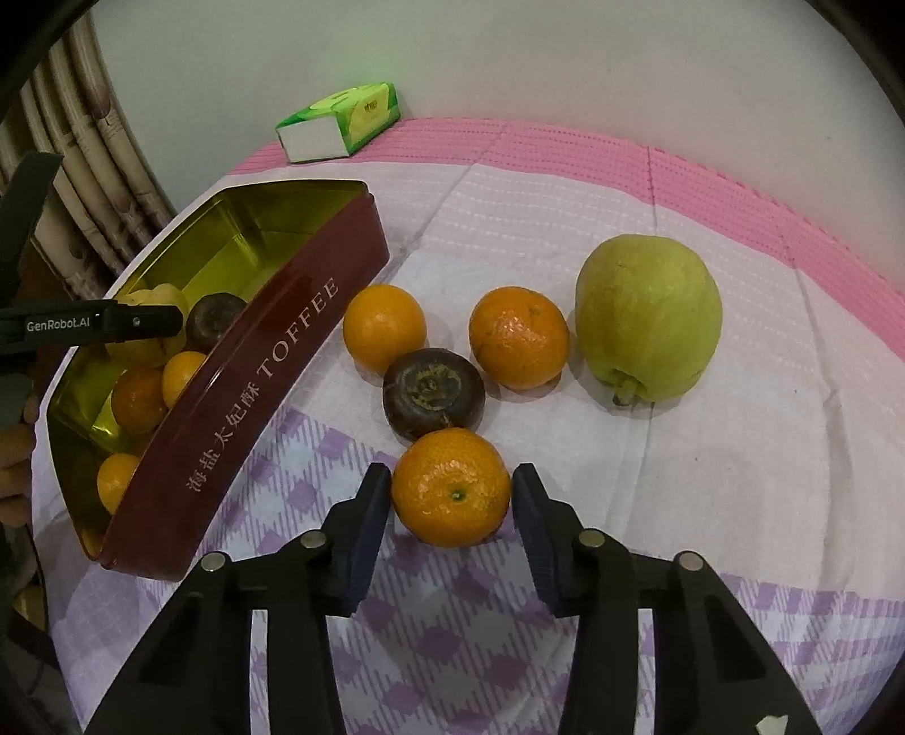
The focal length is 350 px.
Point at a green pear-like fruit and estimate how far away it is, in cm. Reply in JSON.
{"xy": [648, 320], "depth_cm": 10.0}
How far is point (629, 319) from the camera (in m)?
0.104
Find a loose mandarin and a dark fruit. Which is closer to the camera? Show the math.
Loose mandarin: pixel (451, 487), depth ≈ 9.7 cm
Dark fruit: pixel (434, 393), depth ≈ 12.4 cm
Compare the depths: 9.7 < 12.4
Closer to the camera: loose mandarin
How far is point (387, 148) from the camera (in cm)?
30.7
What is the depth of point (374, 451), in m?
0.137
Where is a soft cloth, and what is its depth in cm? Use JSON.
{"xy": [736, 481], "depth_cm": 10.9}
